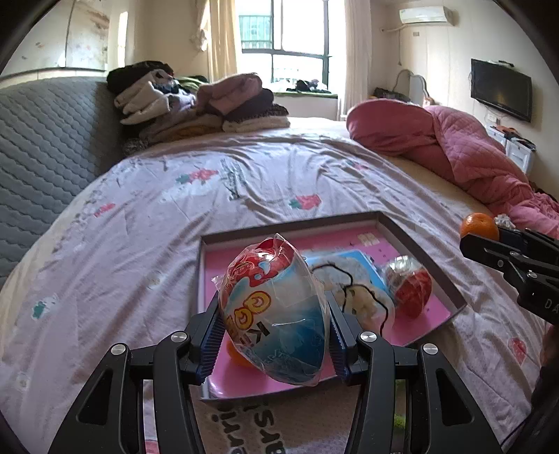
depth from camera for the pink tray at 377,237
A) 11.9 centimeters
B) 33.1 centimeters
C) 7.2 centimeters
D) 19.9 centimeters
B)
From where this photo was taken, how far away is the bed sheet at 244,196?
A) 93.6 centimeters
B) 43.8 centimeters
B)
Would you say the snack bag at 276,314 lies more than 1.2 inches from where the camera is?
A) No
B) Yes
B)
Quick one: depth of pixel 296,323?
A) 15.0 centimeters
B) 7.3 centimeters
B)
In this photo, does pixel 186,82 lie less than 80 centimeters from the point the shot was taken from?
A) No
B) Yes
A)
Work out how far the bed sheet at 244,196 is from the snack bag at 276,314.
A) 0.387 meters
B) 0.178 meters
A)
